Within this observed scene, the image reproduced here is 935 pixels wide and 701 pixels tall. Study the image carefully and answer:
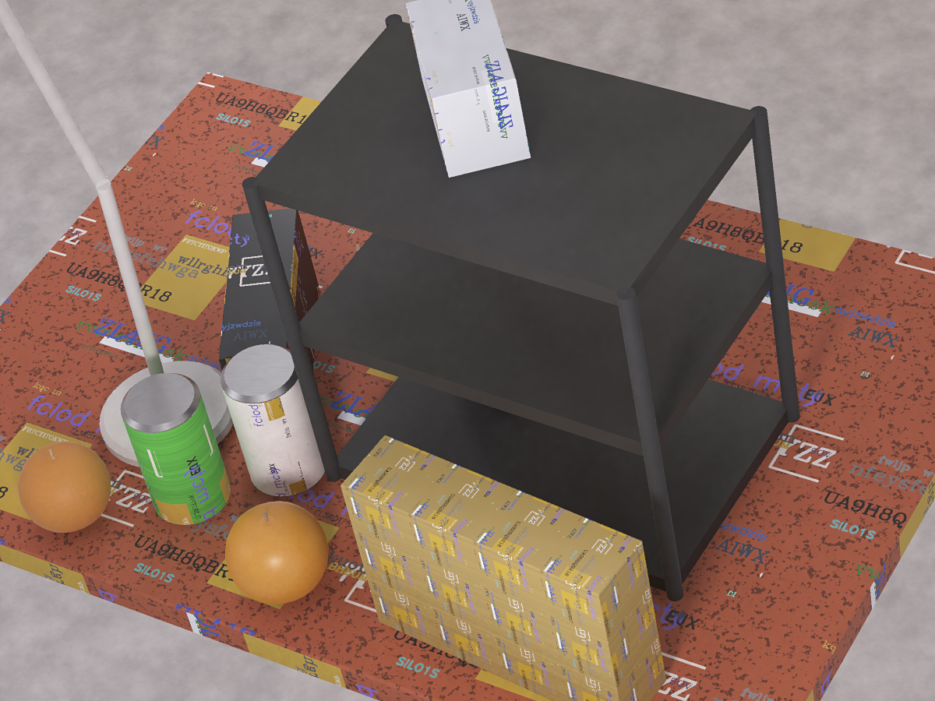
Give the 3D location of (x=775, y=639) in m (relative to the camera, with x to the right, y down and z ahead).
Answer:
(0.236, 0.221, 2.114)

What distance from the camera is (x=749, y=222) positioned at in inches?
96.27

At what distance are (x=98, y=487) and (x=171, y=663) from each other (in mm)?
1085

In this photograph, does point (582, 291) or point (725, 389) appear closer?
point (582, 291)

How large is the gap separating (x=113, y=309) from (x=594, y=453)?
1.644ft

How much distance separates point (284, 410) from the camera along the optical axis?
2.228m

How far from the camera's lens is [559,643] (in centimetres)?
203.8

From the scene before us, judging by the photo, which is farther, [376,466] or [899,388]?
[899,388]

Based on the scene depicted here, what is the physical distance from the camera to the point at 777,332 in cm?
219.7

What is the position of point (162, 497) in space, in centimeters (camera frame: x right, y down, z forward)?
(-25.1, 12.1, 227.0)

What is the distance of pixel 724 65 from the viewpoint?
395.1 cm

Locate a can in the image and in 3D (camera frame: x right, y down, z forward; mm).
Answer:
(272, 420), at (-158, 57, 2231)

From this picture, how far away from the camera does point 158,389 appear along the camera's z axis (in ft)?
7.341

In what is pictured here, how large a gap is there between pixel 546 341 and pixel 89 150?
38.3cm

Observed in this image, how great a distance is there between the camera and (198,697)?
10.775 ft

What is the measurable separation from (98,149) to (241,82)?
4.524 ft

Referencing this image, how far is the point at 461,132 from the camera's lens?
6.619ft

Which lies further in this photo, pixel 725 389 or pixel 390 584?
pixel 725 389
